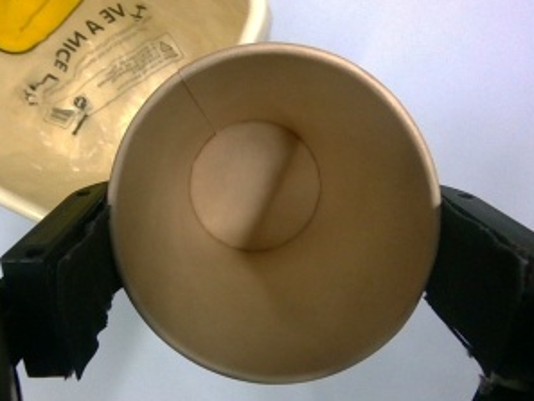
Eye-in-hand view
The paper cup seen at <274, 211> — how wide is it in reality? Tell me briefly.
Probably around 7.2 centimetres.

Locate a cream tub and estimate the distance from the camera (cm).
<76, 85>, 31.7 centimetres

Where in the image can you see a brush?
This image doesn't seem to have a brush in it.

